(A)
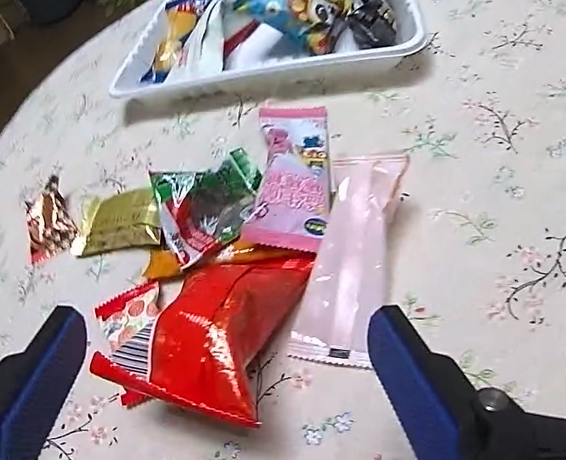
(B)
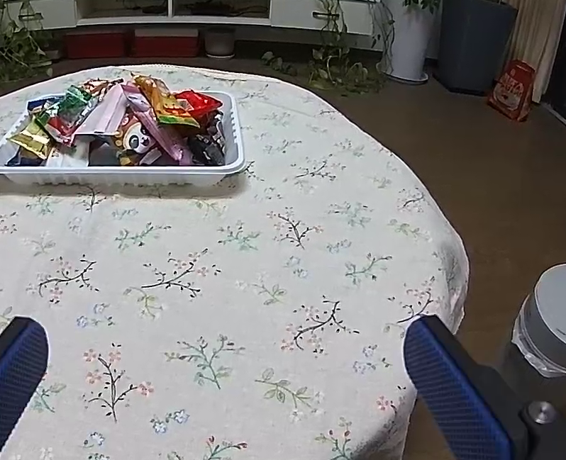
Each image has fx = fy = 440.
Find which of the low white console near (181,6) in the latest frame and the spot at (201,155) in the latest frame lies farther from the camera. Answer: low white console near (181,6) in the latest frame
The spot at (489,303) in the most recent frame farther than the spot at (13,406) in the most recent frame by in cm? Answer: 99.2
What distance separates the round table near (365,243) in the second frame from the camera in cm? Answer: 40.5
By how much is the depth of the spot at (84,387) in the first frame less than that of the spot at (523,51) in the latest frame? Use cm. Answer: 200.4
